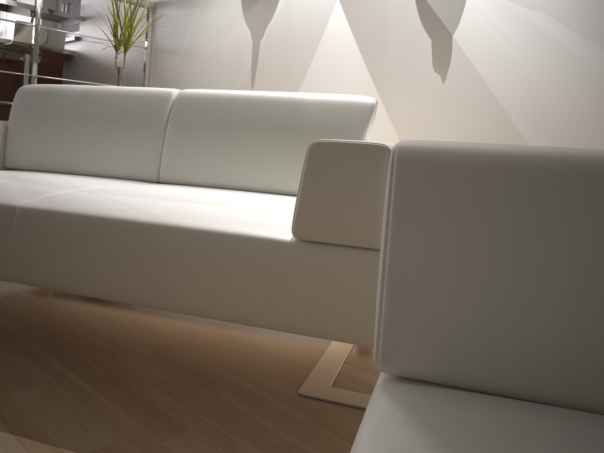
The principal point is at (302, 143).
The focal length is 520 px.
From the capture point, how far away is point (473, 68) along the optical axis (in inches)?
81.7

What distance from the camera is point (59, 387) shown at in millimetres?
1129

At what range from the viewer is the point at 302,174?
3.37 ft

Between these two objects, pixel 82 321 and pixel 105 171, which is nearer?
pixel 82 321

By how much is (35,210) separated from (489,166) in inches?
44.1

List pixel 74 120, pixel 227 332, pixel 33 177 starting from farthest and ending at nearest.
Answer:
pixel 74 120, pixel 33 177, pixel 227 332

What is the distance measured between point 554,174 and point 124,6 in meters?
2.81

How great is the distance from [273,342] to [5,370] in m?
0.66

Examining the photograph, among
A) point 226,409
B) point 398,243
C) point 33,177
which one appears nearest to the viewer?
point 398,243

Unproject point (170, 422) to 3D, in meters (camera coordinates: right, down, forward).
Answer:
(-0.26, 0.55, 1.02)

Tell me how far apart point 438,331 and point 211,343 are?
114cm

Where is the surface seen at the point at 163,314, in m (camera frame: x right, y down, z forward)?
(-0.44, 0.54, 1.63)

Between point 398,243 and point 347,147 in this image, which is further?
point 347,147

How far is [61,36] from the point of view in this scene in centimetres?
388

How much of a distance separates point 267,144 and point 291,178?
0.47 ft

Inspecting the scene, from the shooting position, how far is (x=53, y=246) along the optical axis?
3.90 ft

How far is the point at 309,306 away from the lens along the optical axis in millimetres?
1008

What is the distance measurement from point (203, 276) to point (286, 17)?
77.7 inches

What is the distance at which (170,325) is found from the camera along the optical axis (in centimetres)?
154

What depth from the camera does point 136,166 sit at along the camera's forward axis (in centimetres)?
183

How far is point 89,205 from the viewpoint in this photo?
1228mm

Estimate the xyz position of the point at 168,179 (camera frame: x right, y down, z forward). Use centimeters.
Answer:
(-46, 12, 179)
